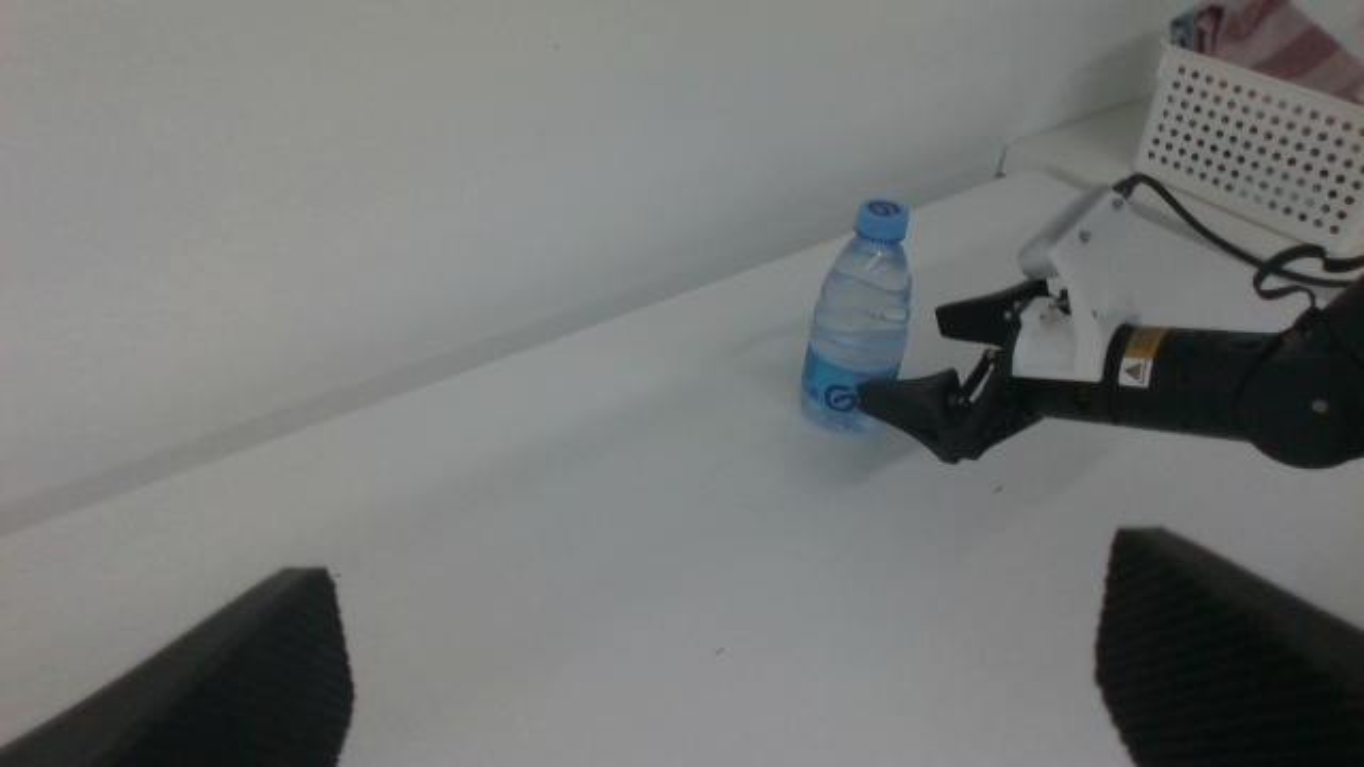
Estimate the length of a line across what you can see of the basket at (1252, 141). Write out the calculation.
Physical size ≈ 12.9 cm
Edge pixels: (1242, 214), (1284, 82)
Size in the image = √((1284 - 1242)² + (214 - 82)²) = 139 px
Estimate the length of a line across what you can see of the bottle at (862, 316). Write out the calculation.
Physical size ≈ 15.6 cm
Edge pixels: (839, 431), (885, 202)
Size in the image = √((885 - 839)² + (431 - 202)²) = 234 px
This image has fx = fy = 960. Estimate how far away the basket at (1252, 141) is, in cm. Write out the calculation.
Depth = focal length · physical size / size in the image = 960 · 12.9 / 139 = 89.1 cm
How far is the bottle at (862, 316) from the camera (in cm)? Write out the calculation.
Depth = focal length · physical size / size in the image = 960 · 15.6 / 234 = 64.0 cm
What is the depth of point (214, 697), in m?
0.094
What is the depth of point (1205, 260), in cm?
87.3
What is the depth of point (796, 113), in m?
0.831
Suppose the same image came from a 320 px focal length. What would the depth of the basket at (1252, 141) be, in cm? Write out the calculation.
Depth = focal length · physical size / size in the image = 320 · 12.9 / 139 = 29.7 cm
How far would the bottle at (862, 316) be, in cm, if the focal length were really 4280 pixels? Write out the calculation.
Depth = focal length · physical size / size in the image = 4280 · 15.6 / 234 = 285.3 cm
